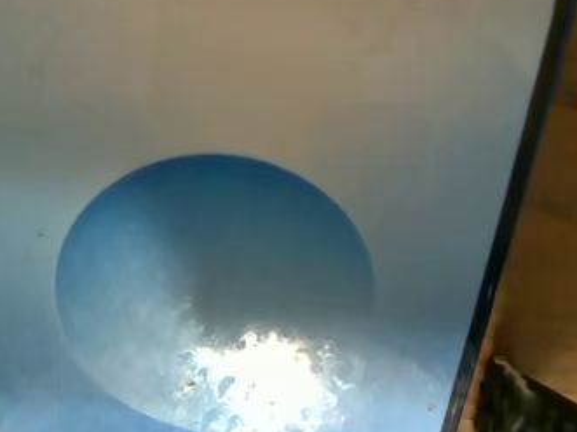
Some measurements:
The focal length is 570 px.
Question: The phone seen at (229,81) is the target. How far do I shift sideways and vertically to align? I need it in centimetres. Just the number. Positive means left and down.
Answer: -0.2, -5.6

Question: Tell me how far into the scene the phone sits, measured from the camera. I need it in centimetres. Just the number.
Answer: 6.6

